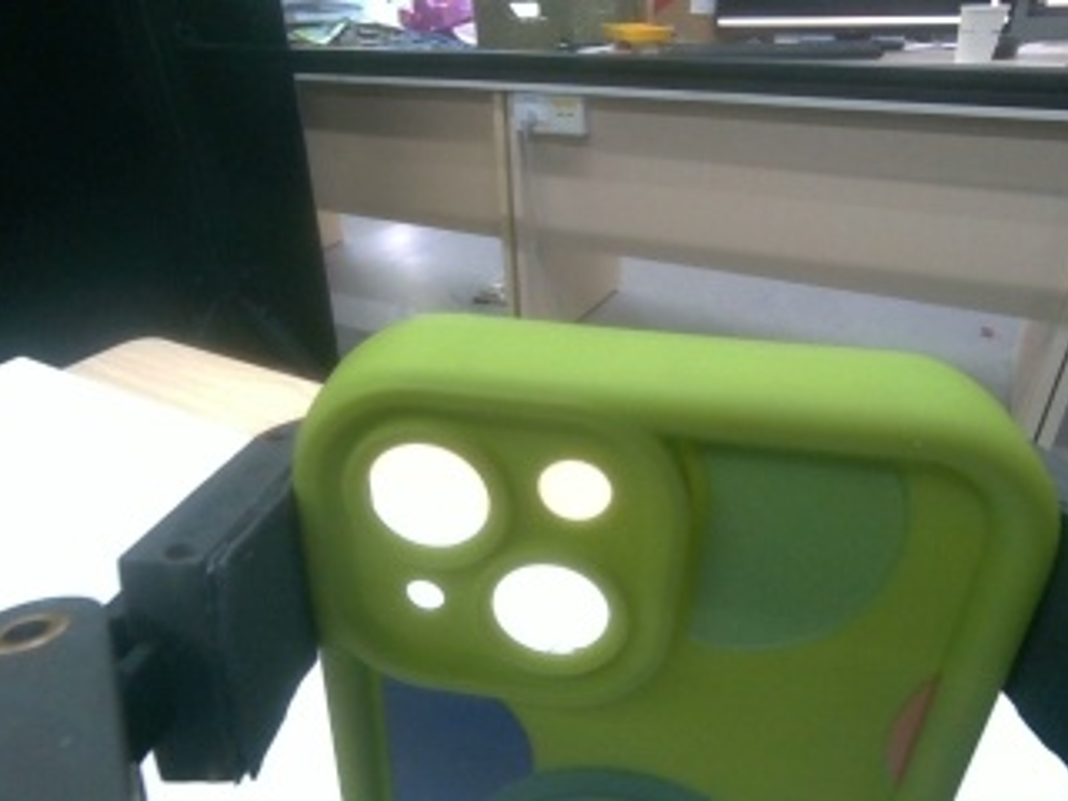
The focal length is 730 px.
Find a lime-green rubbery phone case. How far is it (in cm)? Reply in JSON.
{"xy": [679, 549], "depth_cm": 7.4}
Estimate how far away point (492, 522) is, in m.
0.076
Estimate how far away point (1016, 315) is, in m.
1.361
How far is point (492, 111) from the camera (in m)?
1.647
